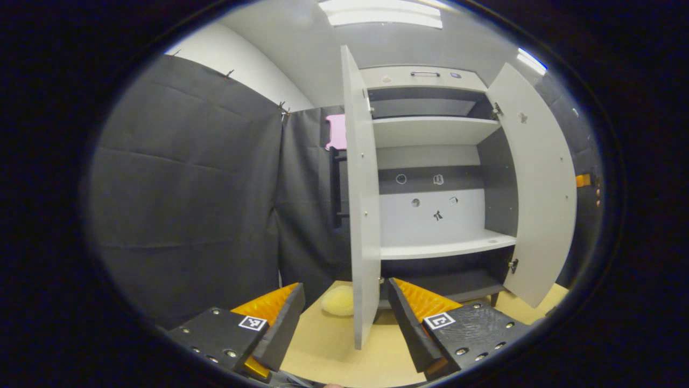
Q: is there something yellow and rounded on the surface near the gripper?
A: yes, there's a pale yellow rounded object on the tan surface between the gripper's jaws.
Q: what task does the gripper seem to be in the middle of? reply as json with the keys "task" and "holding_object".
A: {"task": "seems to be working at a cabinet, maybe moving its doors or putting something inside", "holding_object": false}
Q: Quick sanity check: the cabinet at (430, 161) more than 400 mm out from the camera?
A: Yes.
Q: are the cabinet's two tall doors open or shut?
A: both open
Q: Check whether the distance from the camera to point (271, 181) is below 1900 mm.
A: Yes.
